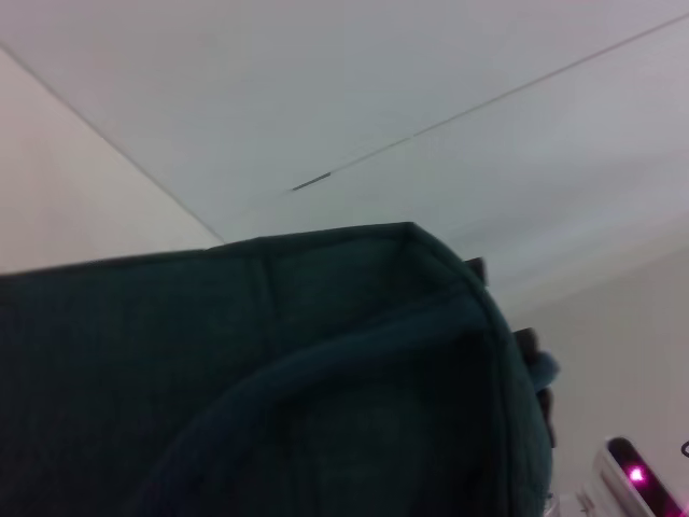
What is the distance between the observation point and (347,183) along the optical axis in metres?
0.714

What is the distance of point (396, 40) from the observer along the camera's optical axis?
0.528m

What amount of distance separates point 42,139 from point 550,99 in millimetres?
506

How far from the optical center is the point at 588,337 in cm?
159.9

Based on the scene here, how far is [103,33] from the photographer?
42.7 cm

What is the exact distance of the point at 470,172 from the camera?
0.796m

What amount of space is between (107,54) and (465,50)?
0.297m

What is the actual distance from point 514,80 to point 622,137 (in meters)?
0.287

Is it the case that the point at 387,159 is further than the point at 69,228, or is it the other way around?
the point at 387,159

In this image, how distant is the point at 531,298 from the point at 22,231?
1.323 m

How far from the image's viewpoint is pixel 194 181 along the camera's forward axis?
0.613m

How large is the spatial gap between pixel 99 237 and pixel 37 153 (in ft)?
0.227

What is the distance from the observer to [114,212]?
19.30 inches

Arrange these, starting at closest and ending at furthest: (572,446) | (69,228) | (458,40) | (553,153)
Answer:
(69,228)
(458,40)
(553,153)
(572,446)

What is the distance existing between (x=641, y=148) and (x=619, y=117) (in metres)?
0.133

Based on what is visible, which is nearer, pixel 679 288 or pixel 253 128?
pixel 253 128

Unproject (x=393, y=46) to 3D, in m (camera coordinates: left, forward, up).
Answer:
(-0.045, 0.533, 0.174)

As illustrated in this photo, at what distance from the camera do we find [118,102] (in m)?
0.488

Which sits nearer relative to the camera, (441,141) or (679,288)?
(441,141)

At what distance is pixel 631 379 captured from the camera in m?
1.552

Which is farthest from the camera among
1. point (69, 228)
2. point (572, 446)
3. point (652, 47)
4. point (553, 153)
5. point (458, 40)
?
point (572, 446)

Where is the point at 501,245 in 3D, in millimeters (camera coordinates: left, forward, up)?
(-269, 1081, 28)

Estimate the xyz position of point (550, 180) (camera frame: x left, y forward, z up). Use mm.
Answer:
(-290, 899, 111)
